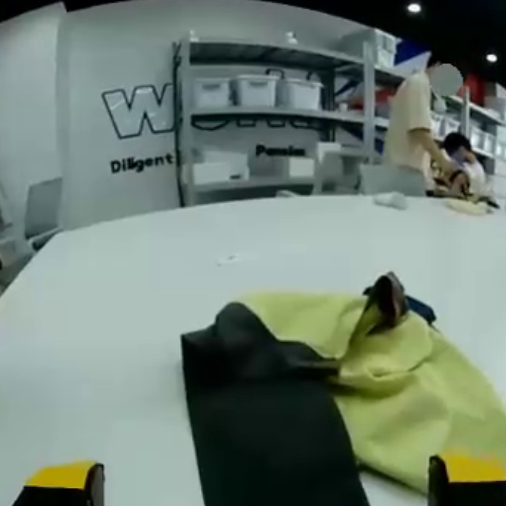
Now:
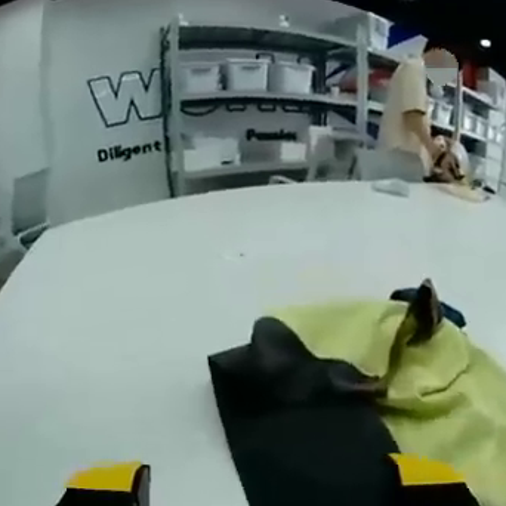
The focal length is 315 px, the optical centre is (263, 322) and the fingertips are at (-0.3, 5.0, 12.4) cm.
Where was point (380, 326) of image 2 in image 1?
[345, 315]
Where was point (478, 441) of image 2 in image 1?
[429, 421]
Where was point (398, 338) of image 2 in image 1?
[360, 326]
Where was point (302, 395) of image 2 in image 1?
[259, 371]
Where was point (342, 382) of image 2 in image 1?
[294, 359]
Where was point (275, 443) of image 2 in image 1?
[231, 412]
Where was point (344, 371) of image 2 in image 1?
[299, 351]
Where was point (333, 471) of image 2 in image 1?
[278, 437]
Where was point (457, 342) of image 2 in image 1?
[422, 333]
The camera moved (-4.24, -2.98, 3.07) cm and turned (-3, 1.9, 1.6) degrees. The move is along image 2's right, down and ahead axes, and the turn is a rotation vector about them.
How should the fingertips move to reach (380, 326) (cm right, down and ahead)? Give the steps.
Match in image 1: (345, 315)
Lens distortion: too large to triangulate
Estimated depth ≈ 30.2 cm
Right of the camera ≈ 11.8 cm
Down from the camera ≈ 0.3 cm
Offset = (right, down, depth) - fingertips = (11.8, 0.3, 30.2) - (-0.3, 5.0, 12.4) = (12.1, -4.7, 17.8) cm
Would closing now pinch that exact spot? no
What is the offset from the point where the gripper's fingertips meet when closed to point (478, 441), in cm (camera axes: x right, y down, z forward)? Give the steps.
Match in image 1: (429, 421)
Lens distortion: too large to triangulate
Estimated depth ≈ 19.1 cm
Right of the camera ≈ 16.8 cm
Down from the camera ≈ 9.3 cm
Offset = (right, down, depth) - fingertips = (16.8, 9.3, 19.1) - (-0.3, 5.0, 12.4) = (17.1, 4.3, 6.7) cm
Would closing now pinch that exact spot? no
